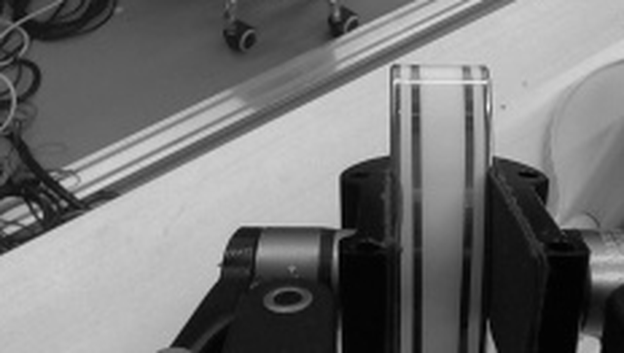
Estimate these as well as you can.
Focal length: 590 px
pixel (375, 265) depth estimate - 80 mm.
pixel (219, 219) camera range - 363 mm.
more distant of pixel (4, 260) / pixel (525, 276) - Pixel (4, 260).
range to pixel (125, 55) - 1309 mm.
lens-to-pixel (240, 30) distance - 1255 mm.
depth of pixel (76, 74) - 1293 mm.
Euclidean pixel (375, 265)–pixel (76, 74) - 1330 mm.
